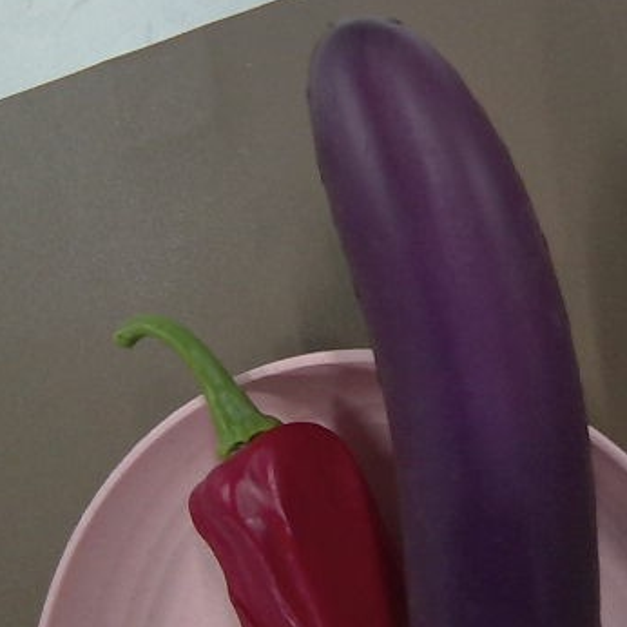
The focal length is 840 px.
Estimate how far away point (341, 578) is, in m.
0.195
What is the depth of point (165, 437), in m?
0.229
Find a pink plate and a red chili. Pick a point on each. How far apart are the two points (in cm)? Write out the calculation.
Pink plate: pixel (136, 578), depth ≈ 24.4 cm
Red chili: pixel (299, 560), depth ≈ 19.2 cm
Difference across the image ≈ 6.0 cm
Depth difference = 24.4 − 19.2 = 5.2 cm
Distance = √(difference across the image² + depth difference²) = √(6.0² + 5.2²) = 7.9 cm
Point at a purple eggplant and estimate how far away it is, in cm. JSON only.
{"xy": [481, 361], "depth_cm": 12.8}
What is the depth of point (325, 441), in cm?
21.4
